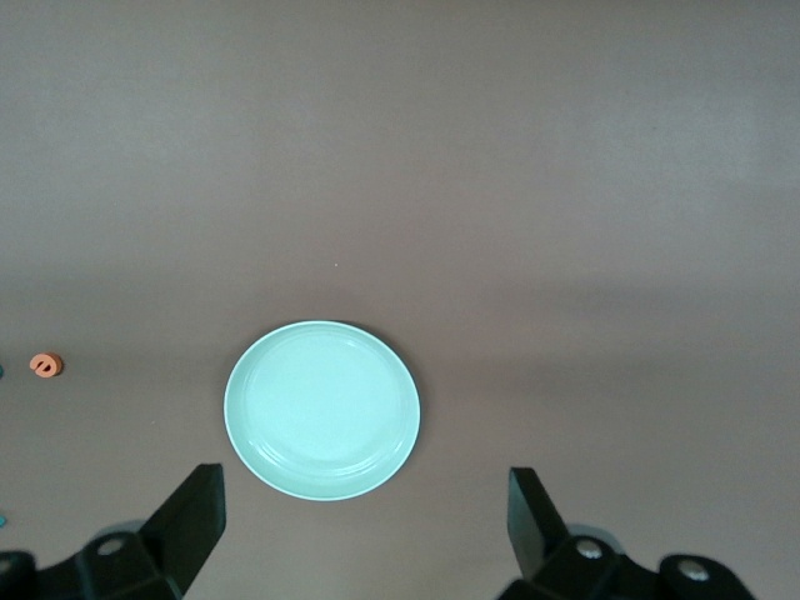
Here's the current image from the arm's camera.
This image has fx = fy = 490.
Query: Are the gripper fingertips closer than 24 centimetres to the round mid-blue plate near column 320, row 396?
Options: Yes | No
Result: No
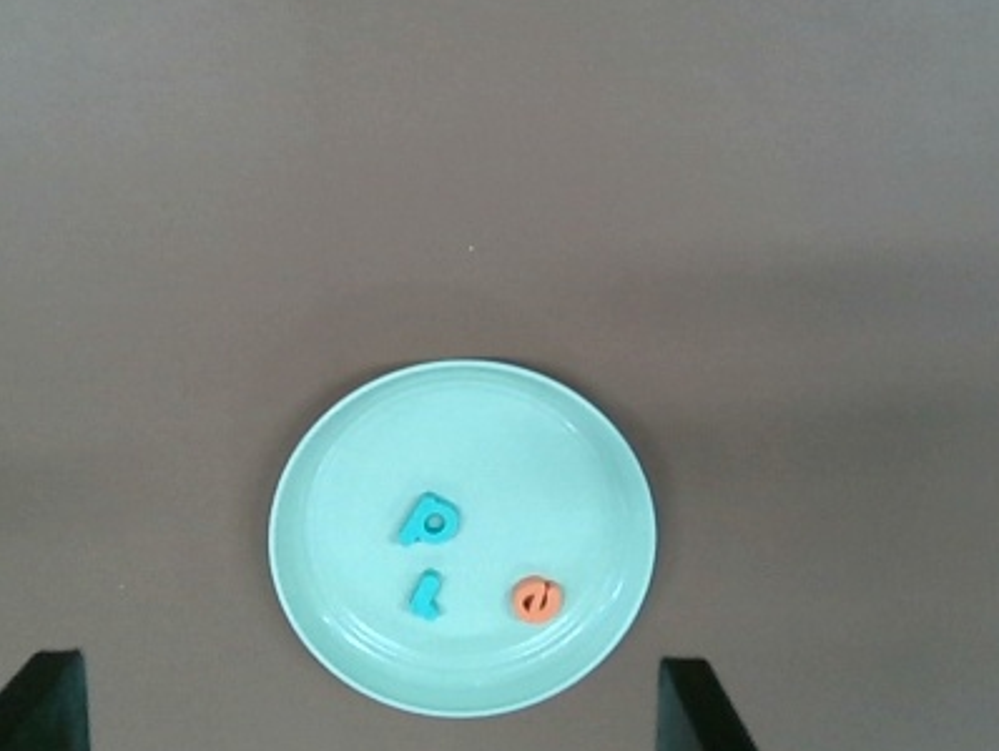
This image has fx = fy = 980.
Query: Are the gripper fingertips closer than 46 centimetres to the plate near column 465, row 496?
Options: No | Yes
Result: Yes
